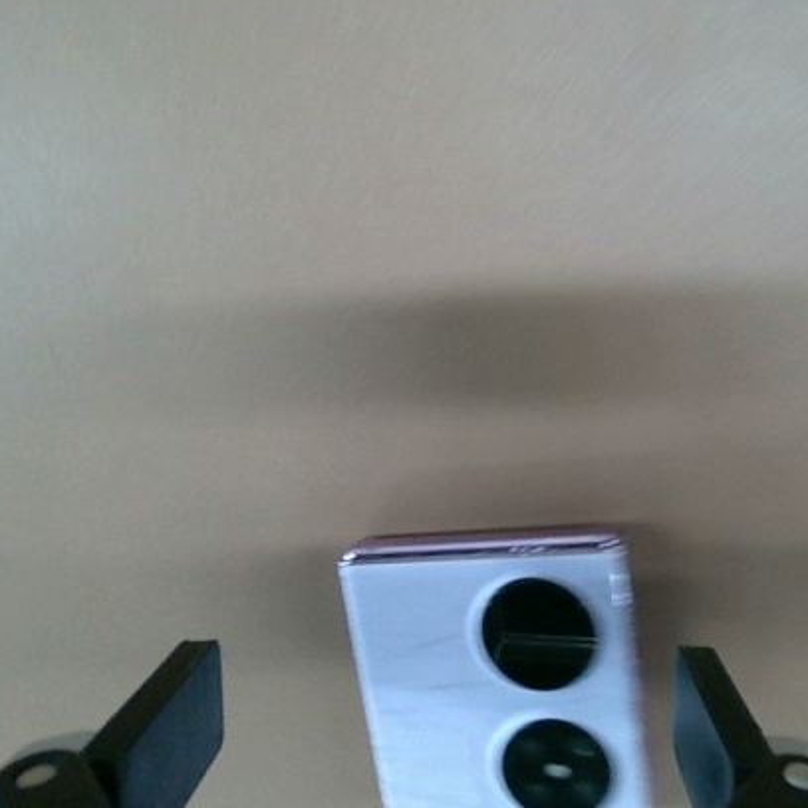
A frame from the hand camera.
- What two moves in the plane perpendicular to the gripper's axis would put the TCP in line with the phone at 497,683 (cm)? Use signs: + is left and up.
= -1.0, -2.1
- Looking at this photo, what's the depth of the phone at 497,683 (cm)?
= 19.7
